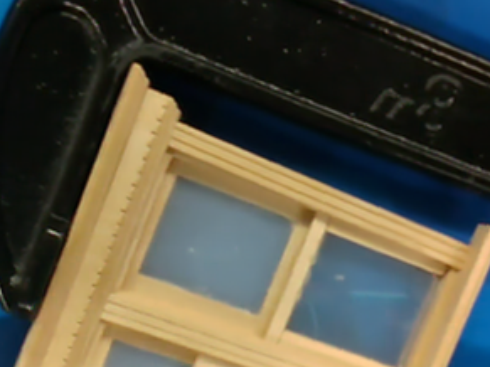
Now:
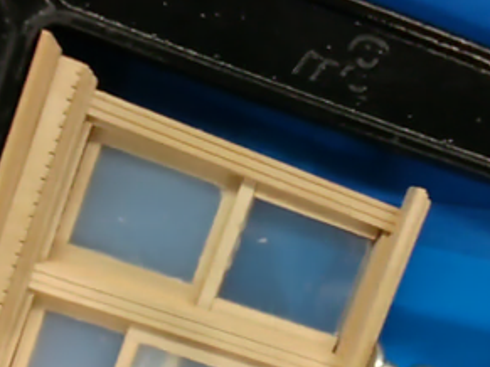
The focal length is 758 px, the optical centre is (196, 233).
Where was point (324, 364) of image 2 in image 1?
out of view
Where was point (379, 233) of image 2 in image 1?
[447, 269]
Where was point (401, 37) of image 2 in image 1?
[476, 78]
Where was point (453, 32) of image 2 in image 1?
out of view
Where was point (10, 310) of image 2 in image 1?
[83, 341]
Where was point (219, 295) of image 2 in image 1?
[288, 327]
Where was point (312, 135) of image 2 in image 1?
[383, 171]
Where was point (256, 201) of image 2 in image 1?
[328, 235]
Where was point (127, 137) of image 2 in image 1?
[204, 169]
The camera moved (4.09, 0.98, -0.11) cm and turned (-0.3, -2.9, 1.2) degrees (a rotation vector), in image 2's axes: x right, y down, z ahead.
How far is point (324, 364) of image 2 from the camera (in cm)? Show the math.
Match in image 1: out of view, so can't triangulate
Depth by eye ≈ 28.6 cm
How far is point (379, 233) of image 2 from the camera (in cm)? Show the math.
Match in image 1: (447, 269)
Lens distortion: small
With the camera's turn undone = (447, 269) rotated by (0.3, 2.9, -1.2) degrees = (491, 260)
Parallax in x = 491 − 379 = 112 px
Pixels from centre = 491 − 196 = 295 px
Depth = (focal length × move right − pixels from centre × move ahead) ÷ parallax = (758 × 4.09 − 295 × (-0.11)) ÷ 112 = (3100.22 − (-32.45)) ÷ 112 = 3132.67 ÷ 112 = 28.0 cm
